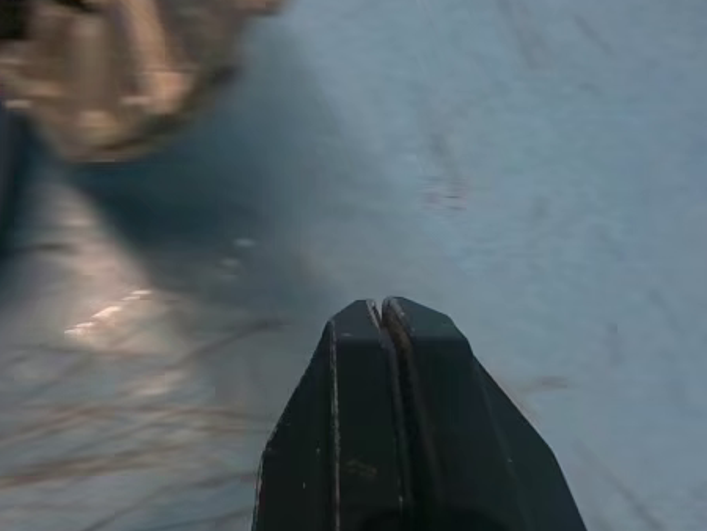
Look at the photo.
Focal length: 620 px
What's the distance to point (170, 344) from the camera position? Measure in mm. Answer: 139
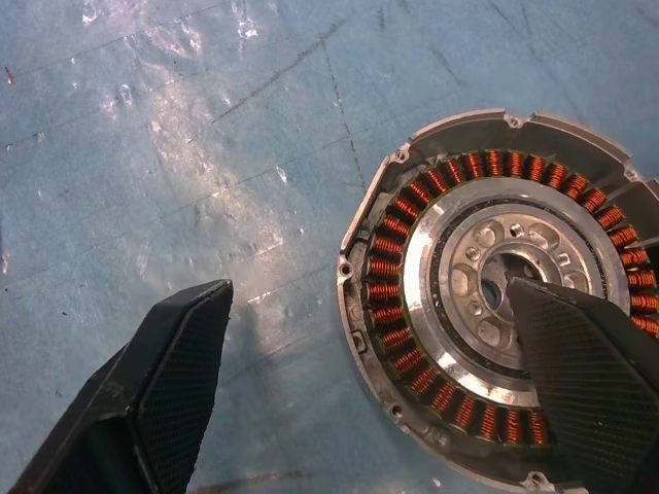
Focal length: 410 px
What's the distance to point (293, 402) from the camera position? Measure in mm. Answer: 119
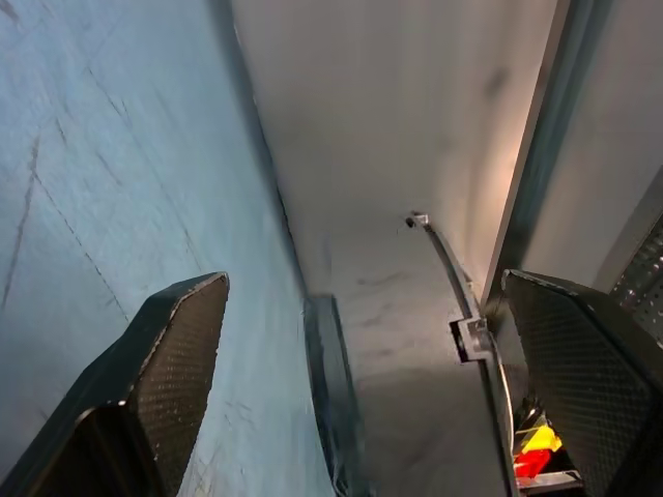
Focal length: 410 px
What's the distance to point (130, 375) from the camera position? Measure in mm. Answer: 62
